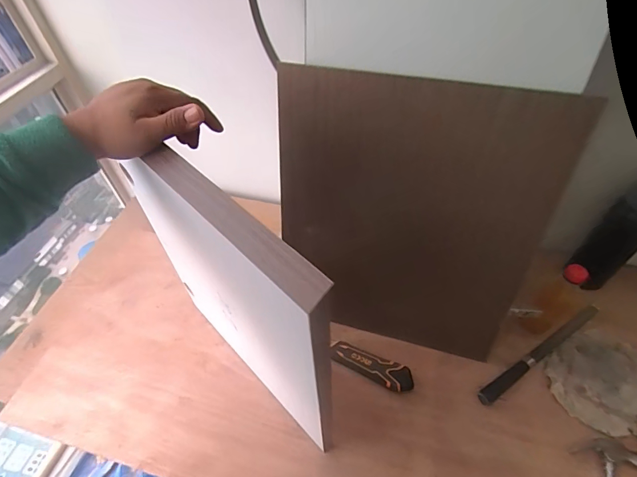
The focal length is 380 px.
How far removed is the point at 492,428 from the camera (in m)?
0.625

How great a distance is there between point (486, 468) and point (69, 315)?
834mm

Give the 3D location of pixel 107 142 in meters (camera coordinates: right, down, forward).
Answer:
(-0.212, -0.097, 0.381)

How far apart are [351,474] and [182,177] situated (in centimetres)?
52.1

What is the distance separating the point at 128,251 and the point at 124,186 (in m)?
0.218

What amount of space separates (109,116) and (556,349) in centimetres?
78.8

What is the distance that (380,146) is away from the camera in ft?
1.797

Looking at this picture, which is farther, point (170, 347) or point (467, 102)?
point (170, 347)

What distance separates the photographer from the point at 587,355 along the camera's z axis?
2.251 feet

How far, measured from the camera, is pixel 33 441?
589 millimetres

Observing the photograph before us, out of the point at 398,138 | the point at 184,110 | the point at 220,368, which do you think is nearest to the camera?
the point at 184,110

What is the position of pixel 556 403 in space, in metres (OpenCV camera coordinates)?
(0.399, 0.278, 0.638)

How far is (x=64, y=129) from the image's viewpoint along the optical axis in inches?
13.76

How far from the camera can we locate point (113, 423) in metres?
0.655

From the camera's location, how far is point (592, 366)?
0.669m

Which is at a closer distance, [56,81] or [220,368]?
[220,368]

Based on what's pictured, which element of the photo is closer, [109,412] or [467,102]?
[467,102]

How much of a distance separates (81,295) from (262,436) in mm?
515

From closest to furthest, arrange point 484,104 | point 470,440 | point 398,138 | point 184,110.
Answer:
point 184,110 < point 484,104 < point 398,138 < point 470,440

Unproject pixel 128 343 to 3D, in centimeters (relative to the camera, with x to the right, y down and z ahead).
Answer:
(-37.4, 20.6, 74.8)

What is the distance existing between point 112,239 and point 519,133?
2.949ft

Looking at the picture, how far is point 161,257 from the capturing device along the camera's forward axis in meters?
0.877

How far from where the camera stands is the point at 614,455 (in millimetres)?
583
